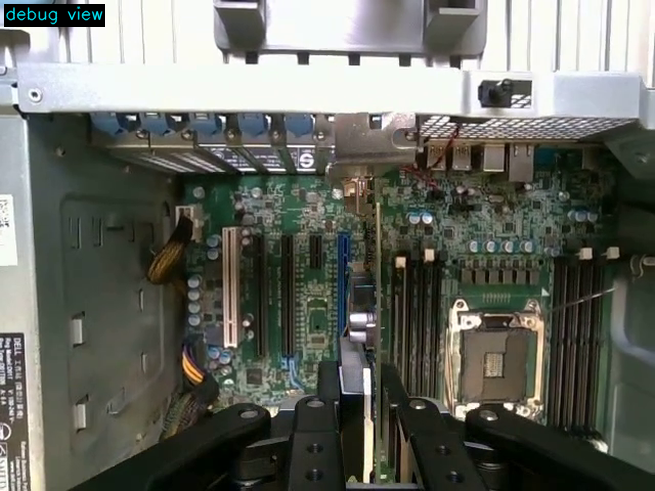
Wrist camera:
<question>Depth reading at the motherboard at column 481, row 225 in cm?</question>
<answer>29.8 centimeters.</answer>
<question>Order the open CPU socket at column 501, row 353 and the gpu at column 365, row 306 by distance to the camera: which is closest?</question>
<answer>The closer one is the gpu.</answer>
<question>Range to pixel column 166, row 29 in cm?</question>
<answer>About 30.4 centimeters from the camera.</answer>
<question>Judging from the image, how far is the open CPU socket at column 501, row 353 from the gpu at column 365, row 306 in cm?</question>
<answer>~20.6 centimeters</answer>
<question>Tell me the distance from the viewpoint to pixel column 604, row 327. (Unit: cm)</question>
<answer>Close to 30.6 centimeters.</answer>
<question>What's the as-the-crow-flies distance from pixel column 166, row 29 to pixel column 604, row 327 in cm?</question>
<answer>My estimate is 40.6 centimeters.</answer>
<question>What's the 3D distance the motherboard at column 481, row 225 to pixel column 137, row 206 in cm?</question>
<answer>Roughly 23.4 centimeters in a straight line.</answer>
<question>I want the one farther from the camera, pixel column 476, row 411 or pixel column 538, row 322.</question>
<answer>Pixel column 538, row 322 is the farther one.</answer>
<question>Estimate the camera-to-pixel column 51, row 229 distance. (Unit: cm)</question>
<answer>It's roughly 15.8 centimeters from the lens.</answer>
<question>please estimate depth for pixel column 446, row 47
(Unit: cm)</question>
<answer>30.7 centimeters or so.</answer>
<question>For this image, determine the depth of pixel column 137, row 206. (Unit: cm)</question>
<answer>Somewhere near 23.4 centimeters.</answer>
